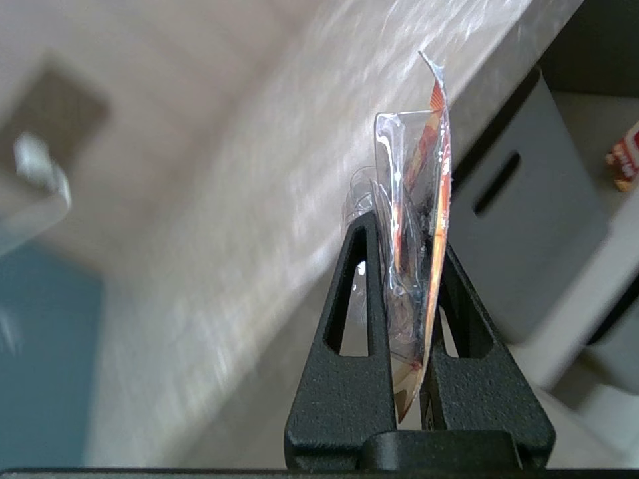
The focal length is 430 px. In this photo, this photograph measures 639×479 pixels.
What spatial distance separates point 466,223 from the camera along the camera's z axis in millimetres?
434

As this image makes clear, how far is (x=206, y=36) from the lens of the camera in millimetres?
674

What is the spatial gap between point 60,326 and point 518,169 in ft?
1.93

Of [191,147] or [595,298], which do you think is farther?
[191,147]

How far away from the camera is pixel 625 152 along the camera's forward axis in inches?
22.95

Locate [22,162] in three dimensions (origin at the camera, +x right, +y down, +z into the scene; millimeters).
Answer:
(-407, -106, 632)

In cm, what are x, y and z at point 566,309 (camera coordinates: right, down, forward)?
(34.1, 9.7, 57.2)

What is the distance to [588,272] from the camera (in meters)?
0.57

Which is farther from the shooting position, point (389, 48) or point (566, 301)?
point (566, 301)

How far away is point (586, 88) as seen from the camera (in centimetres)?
73.7

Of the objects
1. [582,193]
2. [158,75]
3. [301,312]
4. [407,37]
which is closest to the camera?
[301,312]

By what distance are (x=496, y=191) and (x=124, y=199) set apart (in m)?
0.55

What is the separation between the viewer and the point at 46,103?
627 mm

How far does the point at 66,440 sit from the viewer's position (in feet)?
1.39

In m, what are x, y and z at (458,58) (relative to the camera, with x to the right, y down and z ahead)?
(0.100, -0.131, 0.307)

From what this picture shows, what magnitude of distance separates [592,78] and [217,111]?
63.1cm

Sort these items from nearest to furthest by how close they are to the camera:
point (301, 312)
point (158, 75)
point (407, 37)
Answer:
point (301, 312), point (407, 37), point (158, 75)

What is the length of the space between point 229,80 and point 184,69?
0.222ft

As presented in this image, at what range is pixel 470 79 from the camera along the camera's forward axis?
28.6 cm

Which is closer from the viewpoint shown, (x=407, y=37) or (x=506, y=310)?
(x=407, y=37)

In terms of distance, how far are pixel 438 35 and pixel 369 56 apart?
10.2cm

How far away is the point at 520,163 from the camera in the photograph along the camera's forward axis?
17.61 inches

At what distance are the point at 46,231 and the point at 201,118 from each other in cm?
28.4
